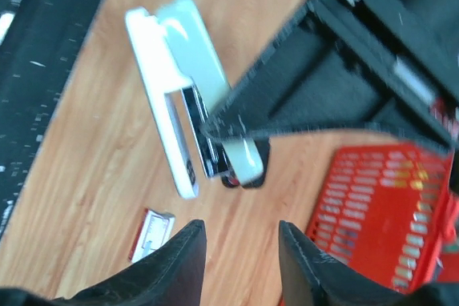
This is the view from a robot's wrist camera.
hand lateral shift for the small flat labelled box at (151,233):
Left by 10.9 cm
measured fingertip distance to the stapler at (168,105):
7.4 cm
